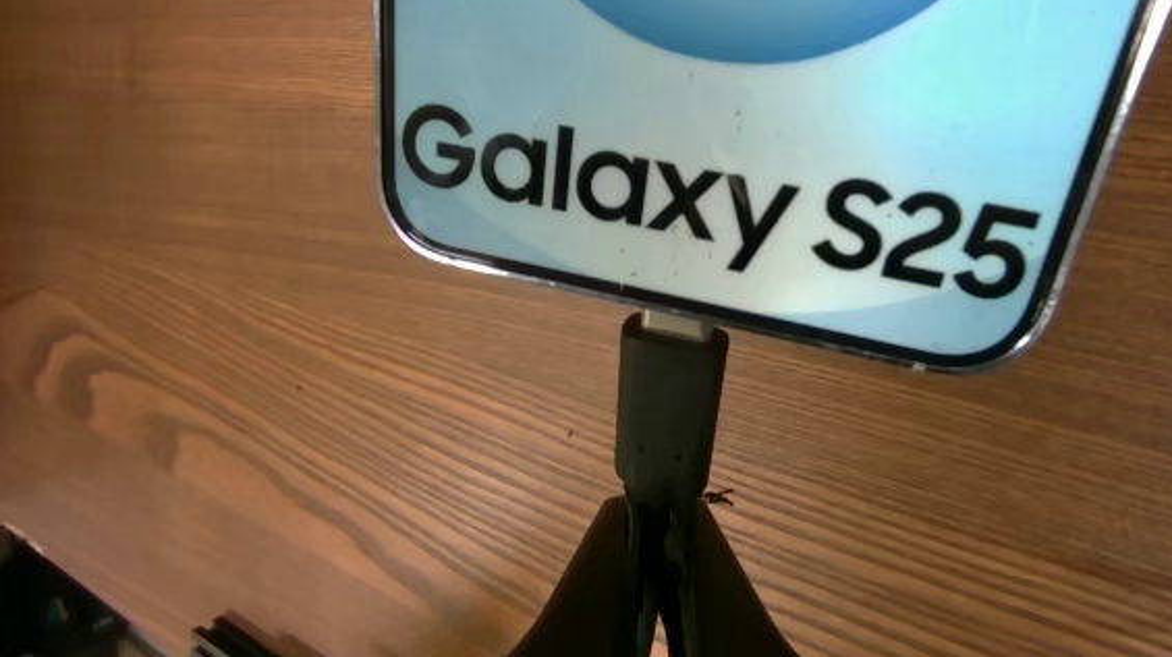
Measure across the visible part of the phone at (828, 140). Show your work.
Real size ≈ 7.2 cm
Endpoints: (380, 140), (1114, 140)
Size in pixels = 1114 - 380 = 734 px
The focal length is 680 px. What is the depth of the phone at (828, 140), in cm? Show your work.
Depth = focal length · real size / size in pixels = 680 · 7.2 / 734 = 6.7 cm
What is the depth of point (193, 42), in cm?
44.2
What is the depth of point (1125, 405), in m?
0.212
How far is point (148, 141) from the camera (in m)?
0.472
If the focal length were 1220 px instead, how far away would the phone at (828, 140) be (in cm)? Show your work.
Depth = focal length · real size / size in pixels = 1220 · 7.2 / 734 = 12.0 cm
